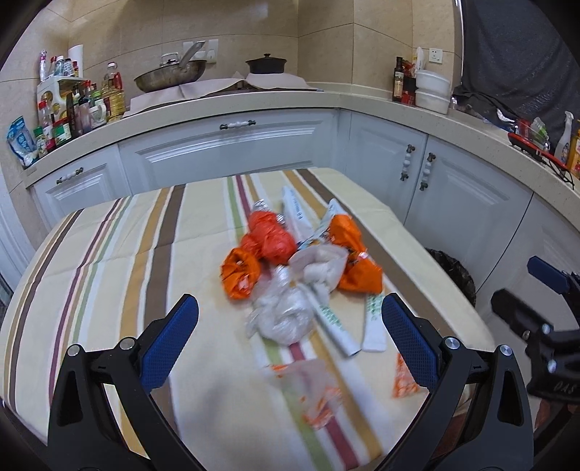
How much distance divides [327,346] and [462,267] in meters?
0.510

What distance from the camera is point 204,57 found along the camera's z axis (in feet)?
2.581

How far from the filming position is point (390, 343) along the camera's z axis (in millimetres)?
182

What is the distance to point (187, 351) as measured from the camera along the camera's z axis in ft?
0.571

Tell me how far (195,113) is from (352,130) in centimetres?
55.8

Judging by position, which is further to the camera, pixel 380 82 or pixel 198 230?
pixel 380 82

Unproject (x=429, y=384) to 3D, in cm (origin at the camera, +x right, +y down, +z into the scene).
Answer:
(5.0, 5.5, 5.6)

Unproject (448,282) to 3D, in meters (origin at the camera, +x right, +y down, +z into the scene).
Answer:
(0.207, 0.064, 0.237)

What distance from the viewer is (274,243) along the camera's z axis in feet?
0.790

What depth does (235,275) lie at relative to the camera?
0.219 meters

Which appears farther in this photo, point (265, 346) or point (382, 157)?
point (382, 157)

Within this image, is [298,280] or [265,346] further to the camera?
[298,280]

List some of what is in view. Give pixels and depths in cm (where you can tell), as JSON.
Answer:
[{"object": "striped tablecloth", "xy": [119, 254], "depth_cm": 27.3}, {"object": "crumpled clear plastic bag", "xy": [282, 315]}]

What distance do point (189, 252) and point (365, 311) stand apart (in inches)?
9.16

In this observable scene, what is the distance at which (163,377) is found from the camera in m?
0.066

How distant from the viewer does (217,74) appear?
916mm

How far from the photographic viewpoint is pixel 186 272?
25.4cm

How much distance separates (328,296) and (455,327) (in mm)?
156
